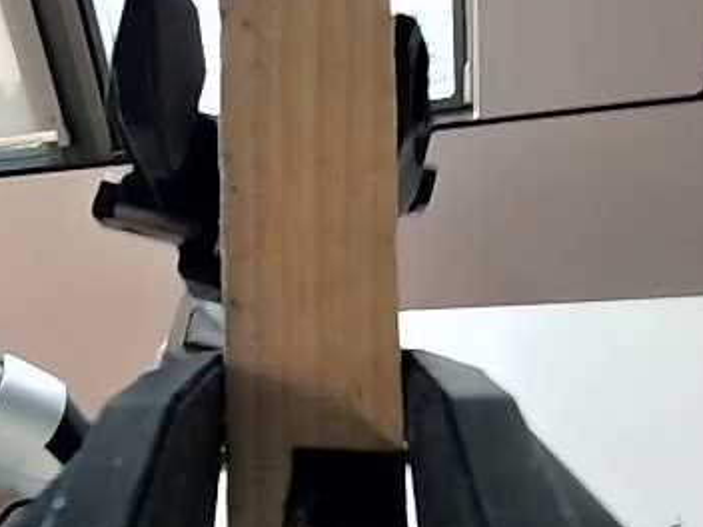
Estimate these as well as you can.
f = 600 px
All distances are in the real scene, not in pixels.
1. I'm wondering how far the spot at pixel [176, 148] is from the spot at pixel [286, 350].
88 millimetres.
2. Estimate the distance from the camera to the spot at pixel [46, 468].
353 millimetres.
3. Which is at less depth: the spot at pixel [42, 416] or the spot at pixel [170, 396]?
The spot at pixel [170, 396].
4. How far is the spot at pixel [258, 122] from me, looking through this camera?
106 millimetres.
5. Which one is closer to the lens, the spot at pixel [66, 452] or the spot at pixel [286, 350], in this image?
The spot at pixel [286, 350].
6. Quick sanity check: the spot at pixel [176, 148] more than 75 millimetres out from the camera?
Yes.
